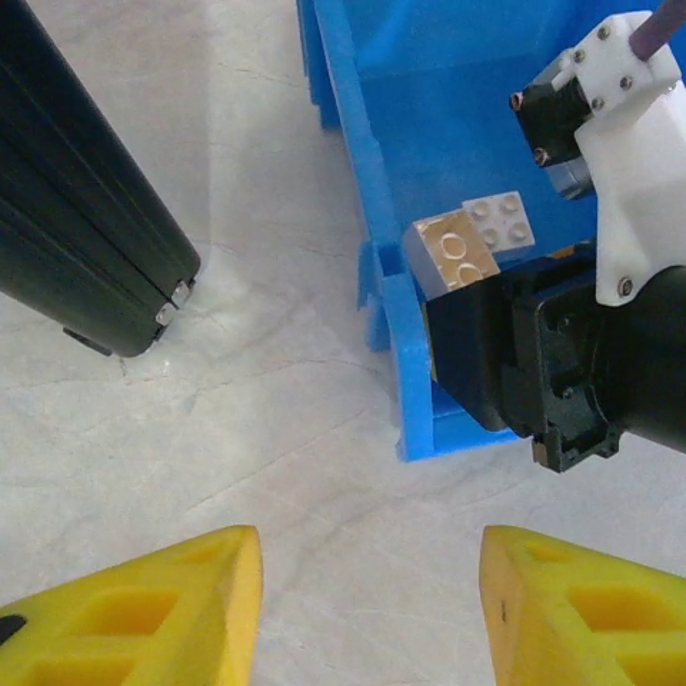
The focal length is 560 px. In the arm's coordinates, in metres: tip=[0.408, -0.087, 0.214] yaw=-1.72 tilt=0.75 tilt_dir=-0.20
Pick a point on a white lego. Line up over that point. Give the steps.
White lego: pixel (499, 215)
Where the gripper would land: (351, 528)
Error right in the picture ≈ 0.077 m
Error up in the picture ≈ 0.155 m
Picture right, in the arm's axes = (cos(yaw), sin(yaw)) = (cos(-1.72), sin(-1.72)) = (-0.149, -0.989)
Picture up, in the arm's axes = (-sin(yaw), cos(yaw)) = (0.989, -0.149)
Move = error right · picture right + error up · picture up = 0.077 · (-0.149, -0.989) + 0.155 · (0.989, -0.149) = (0.142, -0.099) m
New position = tip + move = (0.408, -0.087) + (0.142, -0.099) = (0.550, -0.186) m
Length of the move = √(0.142² + (-0.099)²) = 0.173 m
Already lined up (within 0.02 m)? 0.173 ≥ 0.02, so no
